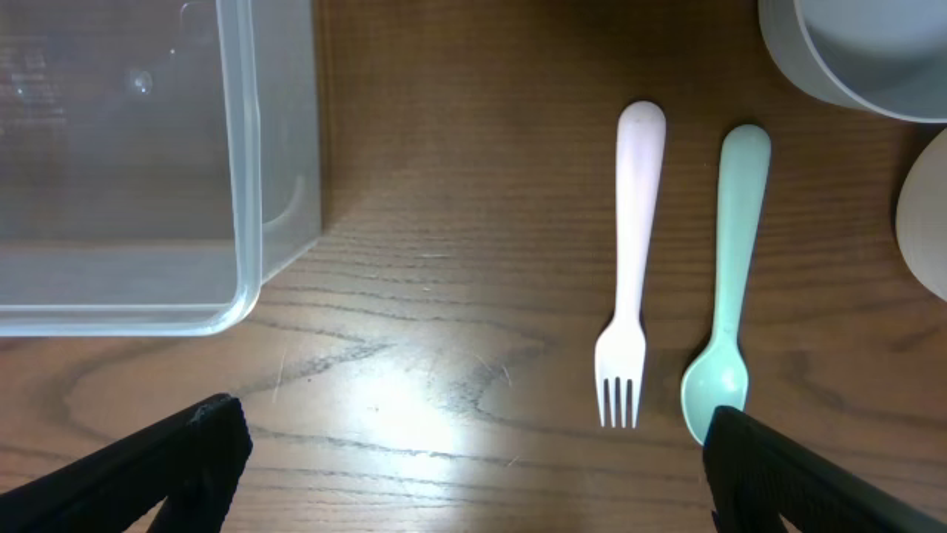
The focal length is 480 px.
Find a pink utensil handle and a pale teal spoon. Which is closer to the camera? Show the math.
Pink utensil handle: pixel (642, 126), depth ≈ 22.1 cm
Pale teal spoon: pixel (715, 384), depth ≈ 24.5 cm
Depths: 22.1 < 24.5
Answer: pink utensil handle
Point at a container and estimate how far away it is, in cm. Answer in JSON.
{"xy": [159, 120], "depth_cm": 23.4}
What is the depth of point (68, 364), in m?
0.266
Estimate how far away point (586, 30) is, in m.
0.219
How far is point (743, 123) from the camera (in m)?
0.224
